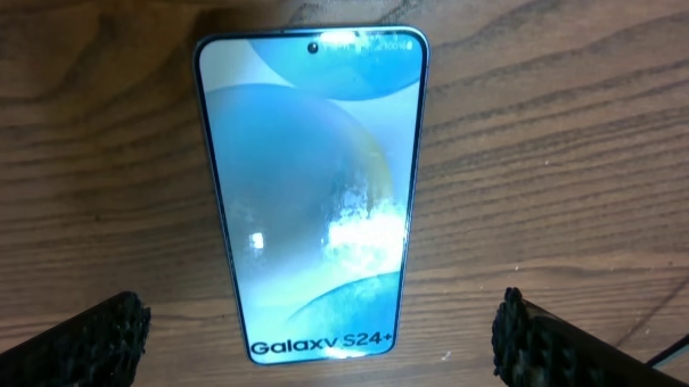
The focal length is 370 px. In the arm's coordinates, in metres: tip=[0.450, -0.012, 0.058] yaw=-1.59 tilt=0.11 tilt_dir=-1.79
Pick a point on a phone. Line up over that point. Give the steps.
Phone: at (313, 91)
Spot straight below the gripper: (309, 206)
Offset right in the image ~ 0.002 m
Offset up in the image ~ 0.044 m
Image right, in the arm's axes = (cos(yaw), sin(yaw)) = (cos(-1.59), sin(-1.59)) = (-0.019, -1.000)
Image up, in the arm's axes = (-sin(yaw), cos(yaw)) = (1.000, -0.019)
Move = offset right * image right + offset up * image up = 0.002 * (-0.019, -1.000) + 0.044 * (1.000, -0.019) = (0.044, -0.003) m
Target = tip + move = (0.450, -0.012) + (0.044, -0.003) = (0.494, -0.015) m
Length of the move = sqrt(0.044**2 + (-0.003)**2) = 0.044 m
Lined up before the move (within 0.02 m)? 0.044 >= 0.02, so no
